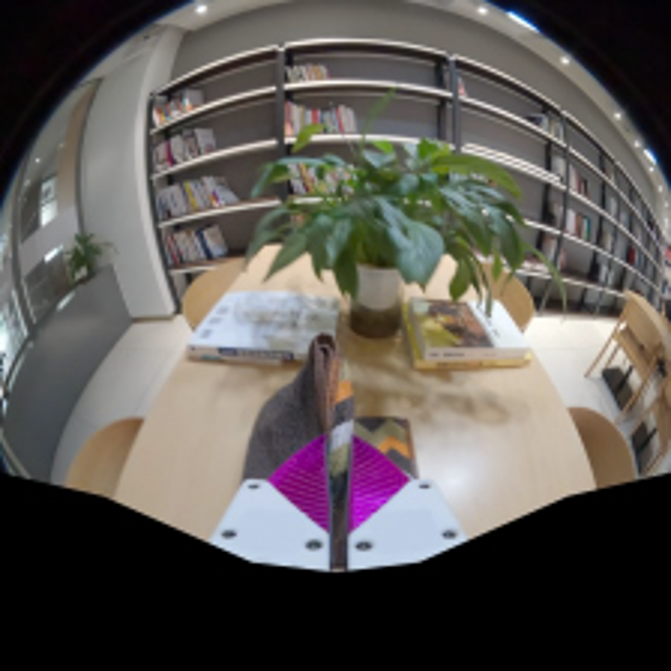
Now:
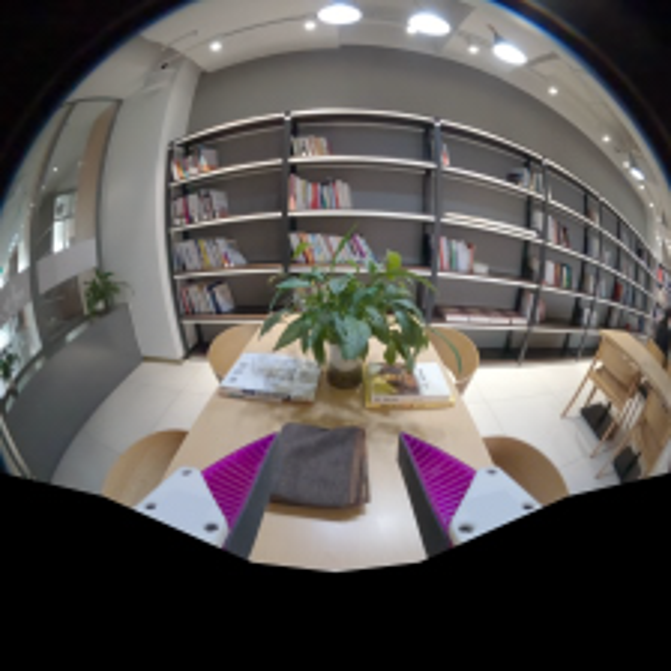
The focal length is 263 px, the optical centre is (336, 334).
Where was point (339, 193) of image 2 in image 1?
[343, 118]
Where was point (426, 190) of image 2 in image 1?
[441, 121]
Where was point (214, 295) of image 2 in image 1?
[203, 239]
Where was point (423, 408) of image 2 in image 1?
[495, 368]
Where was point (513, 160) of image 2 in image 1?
[531, 106]
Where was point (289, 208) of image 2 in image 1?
[285, 134]
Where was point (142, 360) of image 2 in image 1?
[131, 322]
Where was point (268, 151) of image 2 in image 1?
[259, 82]
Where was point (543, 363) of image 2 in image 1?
[562, 316]
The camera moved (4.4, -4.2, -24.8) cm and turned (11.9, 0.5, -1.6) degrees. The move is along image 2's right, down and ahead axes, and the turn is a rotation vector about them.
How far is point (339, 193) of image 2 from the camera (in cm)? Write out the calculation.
In image 1: (343, 118)
Lens distortion: too large to triangulate
Estimated depth ~ 171.2 cm
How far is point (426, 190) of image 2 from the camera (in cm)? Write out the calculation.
In image 1: (441, 121)
Lens distortion: too large to triangulate
Estimated depth ~ 172.3 cm
